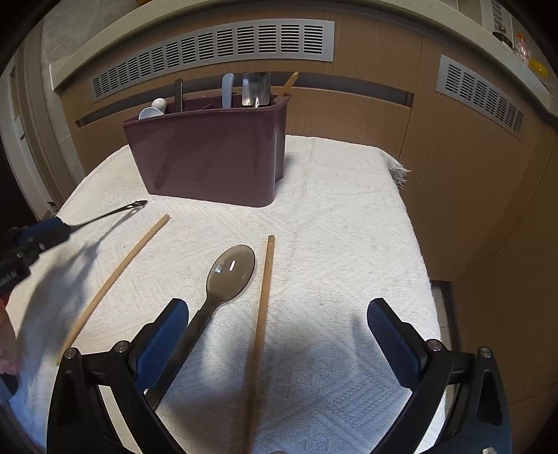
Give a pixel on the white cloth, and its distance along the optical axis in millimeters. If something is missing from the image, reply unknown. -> (342, 224), 207 millimetres
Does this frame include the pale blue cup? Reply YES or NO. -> NO
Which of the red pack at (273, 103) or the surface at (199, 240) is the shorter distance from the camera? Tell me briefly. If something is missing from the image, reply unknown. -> unknown
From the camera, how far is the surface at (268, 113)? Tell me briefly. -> Close to 152 millimetres.
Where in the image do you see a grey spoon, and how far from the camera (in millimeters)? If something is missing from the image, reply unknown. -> (223, 283), 153 millimetres
